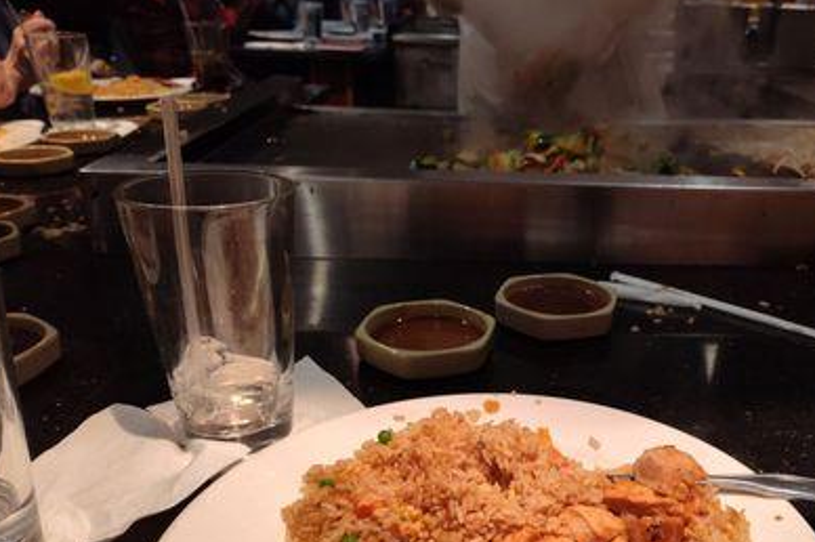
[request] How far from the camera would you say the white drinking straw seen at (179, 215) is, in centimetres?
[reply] 47 cm.
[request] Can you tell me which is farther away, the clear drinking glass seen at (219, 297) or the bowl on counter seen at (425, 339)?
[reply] The bowl on counter.
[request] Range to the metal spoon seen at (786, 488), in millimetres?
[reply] 474 mm.
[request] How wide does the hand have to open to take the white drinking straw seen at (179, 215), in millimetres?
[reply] 6 mm.
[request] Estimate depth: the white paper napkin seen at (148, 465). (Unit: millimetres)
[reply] 487 mm.
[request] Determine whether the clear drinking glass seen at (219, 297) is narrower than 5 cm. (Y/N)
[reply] N.
